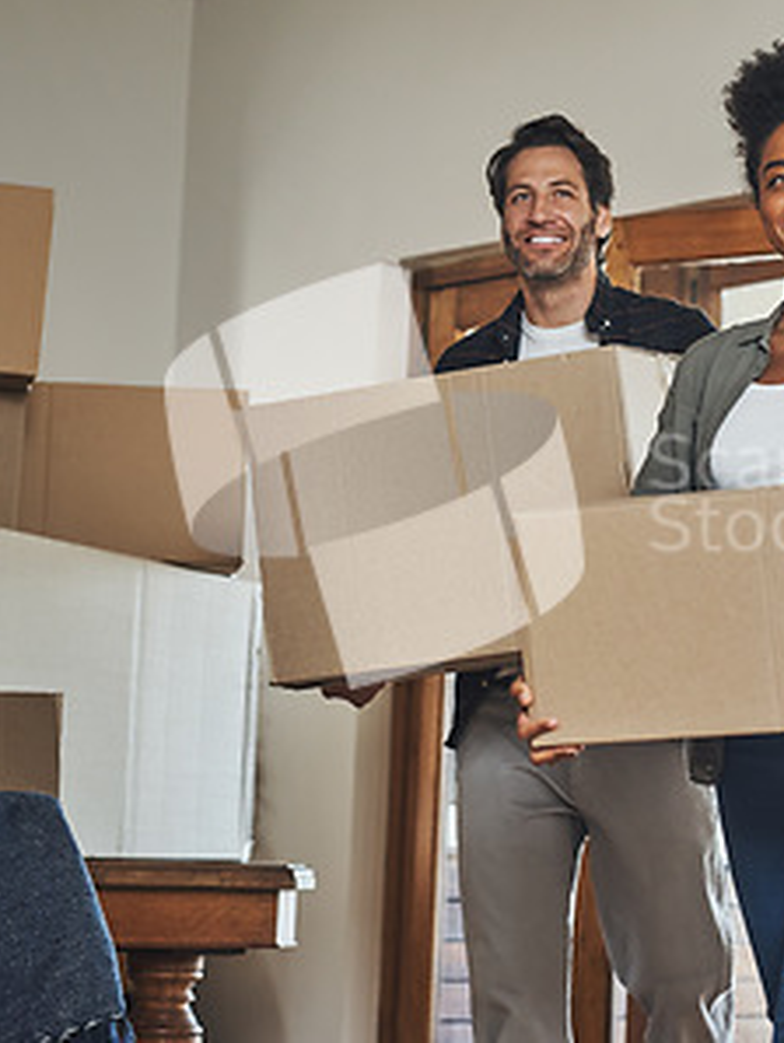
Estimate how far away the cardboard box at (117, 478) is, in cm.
313.5
